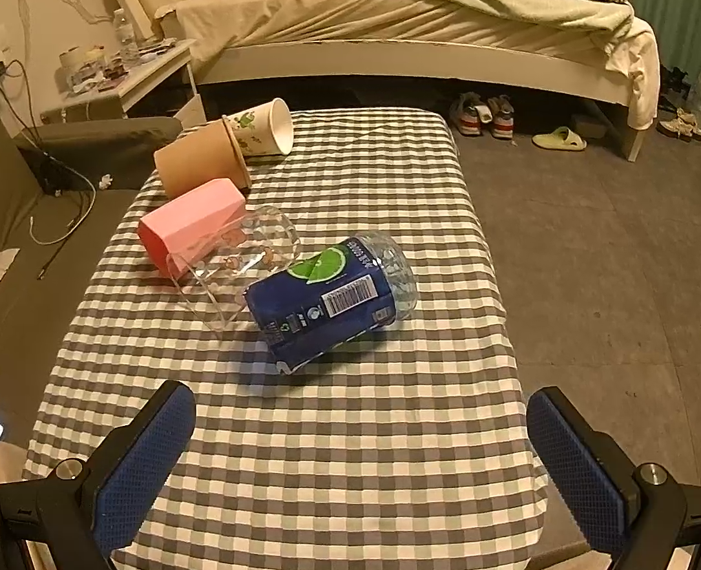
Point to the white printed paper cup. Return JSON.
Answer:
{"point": [263, 128]}
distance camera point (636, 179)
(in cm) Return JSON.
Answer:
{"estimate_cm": 126}
